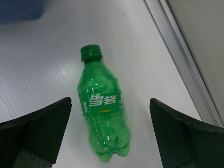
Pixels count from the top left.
How wide is the capped green bottle located at (104, 120) from the gripper's point of view? In mm, please.
Answer: Around 57 mm
In the real world, how long is the capped green bottle located at (104, 120)? In mm, please.
Answer: Around 154 mm
Where along the depth axis is the capped green bottle located at (104, 120), counting from the camera? In mm, please.
Answer: Around 181 mm
